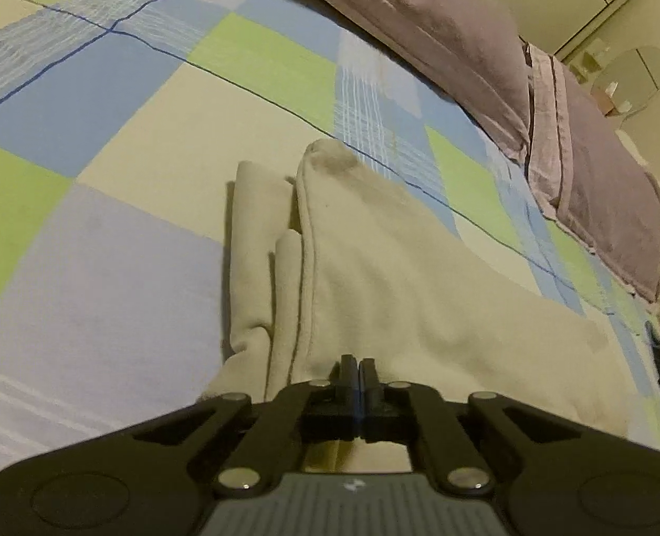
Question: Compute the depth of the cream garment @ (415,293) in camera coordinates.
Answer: roughly 21.0 centimetres

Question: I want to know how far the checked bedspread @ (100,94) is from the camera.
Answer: roughly 19.4 centimetres

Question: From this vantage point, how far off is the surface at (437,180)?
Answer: roughly 40.3 centimetres

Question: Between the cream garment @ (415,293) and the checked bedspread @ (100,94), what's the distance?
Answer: roughly 22.7 centimetres

